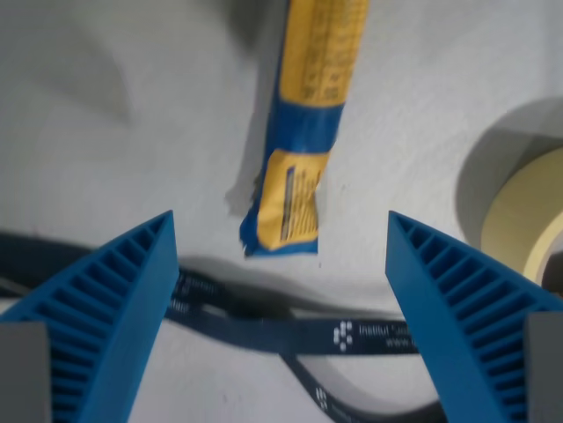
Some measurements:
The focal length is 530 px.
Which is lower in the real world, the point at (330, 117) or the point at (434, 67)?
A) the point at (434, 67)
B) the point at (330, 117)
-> A)
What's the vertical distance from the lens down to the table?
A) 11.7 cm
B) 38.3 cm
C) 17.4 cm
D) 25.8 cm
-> D)
